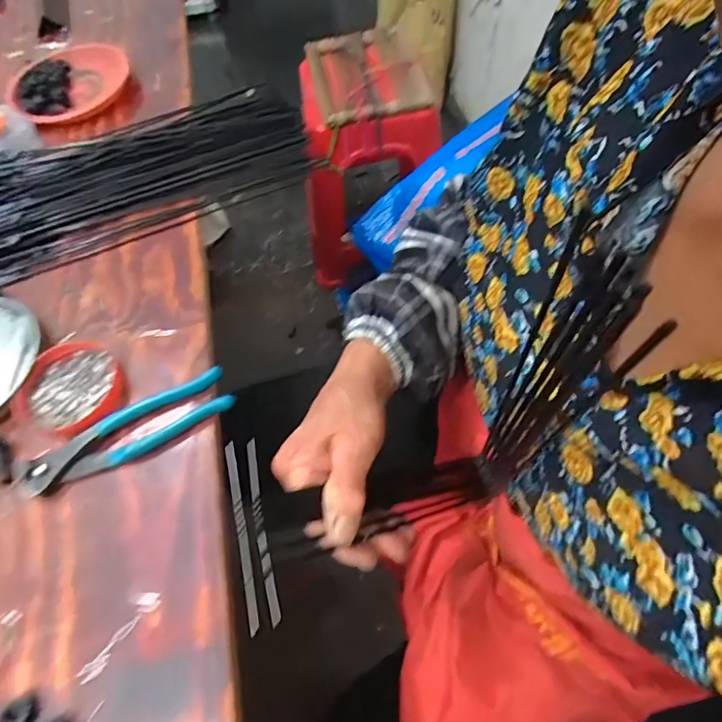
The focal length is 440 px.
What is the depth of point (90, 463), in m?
0.339
